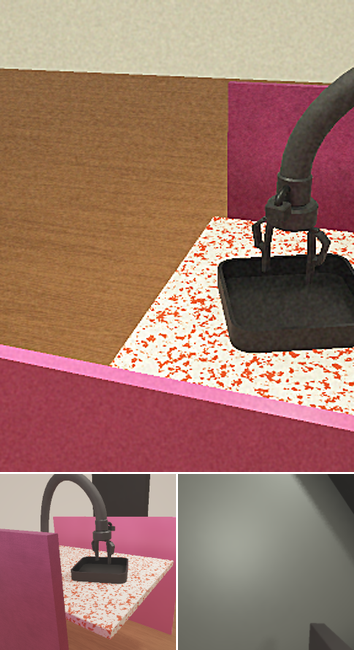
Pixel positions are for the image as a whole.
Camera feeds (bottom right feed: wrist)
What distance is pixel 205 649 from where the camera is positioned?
7.63 inches

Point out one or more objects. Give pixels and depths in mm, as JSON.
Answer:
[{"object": "tray", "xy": [231, 548], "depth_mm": 189}]

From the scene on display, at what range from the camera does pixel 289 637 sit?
0.201 meters

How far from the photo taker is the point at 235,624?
195 millimetres

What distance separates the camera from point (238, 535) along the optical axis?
189mm

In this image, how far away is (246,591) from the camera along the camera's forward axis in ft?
0.635

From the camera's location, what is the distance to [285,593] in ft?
0.646

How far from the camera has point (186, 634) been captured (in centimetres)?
19.1
